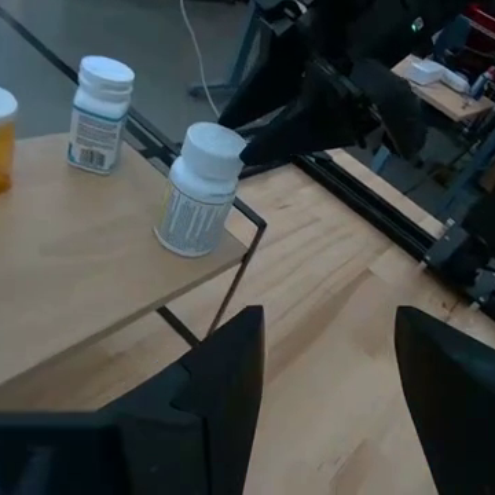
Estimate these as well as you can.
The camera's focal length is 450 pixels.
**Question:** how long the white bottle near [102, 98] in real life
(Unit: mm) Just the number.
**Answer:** 90

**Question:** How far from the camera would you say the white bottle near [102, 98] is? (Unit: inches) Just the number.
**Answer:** 13.3

